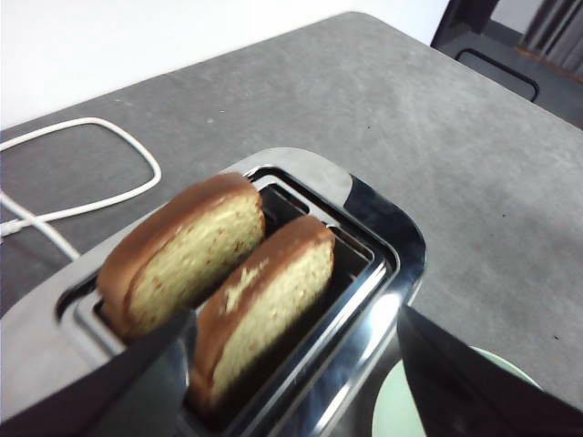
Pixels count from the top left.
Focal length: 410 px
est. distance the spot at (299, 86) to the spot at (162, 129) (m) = 0.267
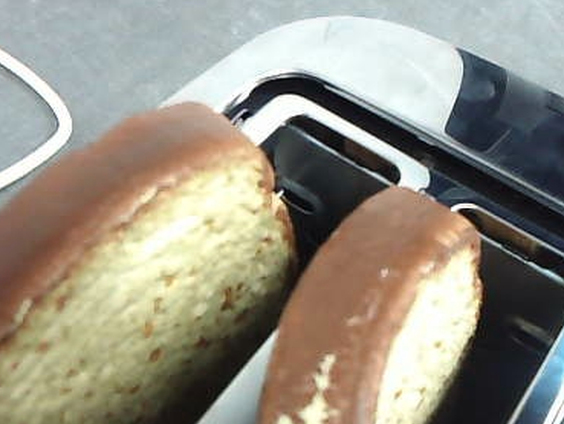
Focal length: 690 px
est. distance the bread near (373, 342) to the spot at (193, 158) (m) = 0.060
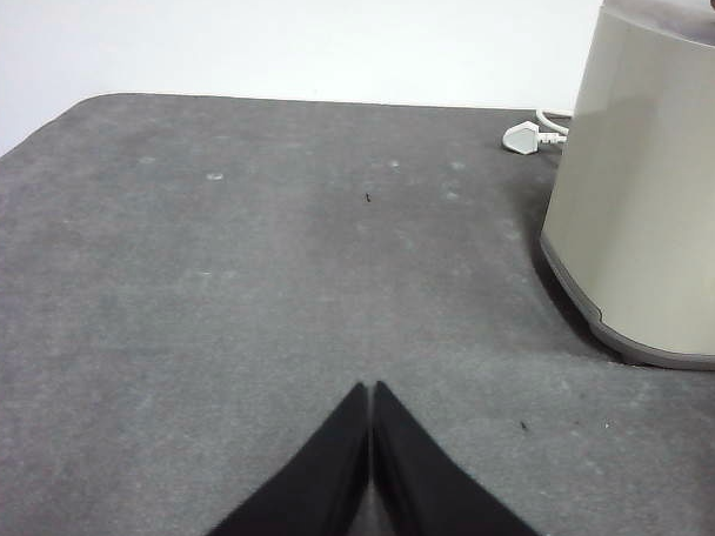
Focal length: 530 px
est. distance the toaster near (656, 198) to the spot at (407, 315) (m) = 0.154
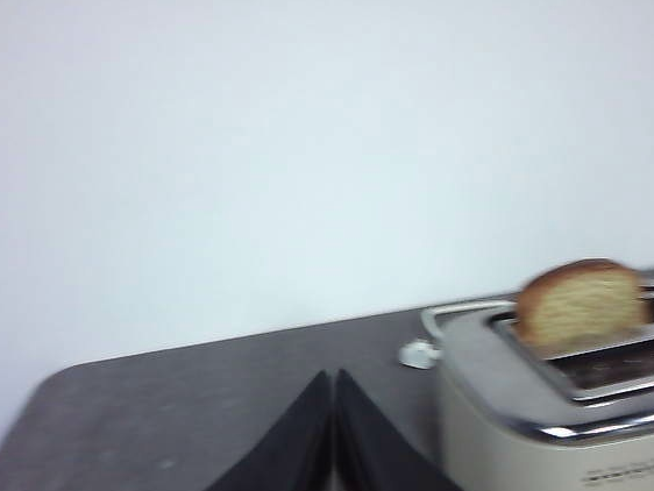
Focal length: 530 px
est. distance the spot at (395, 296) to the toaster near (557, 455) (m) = 0.534
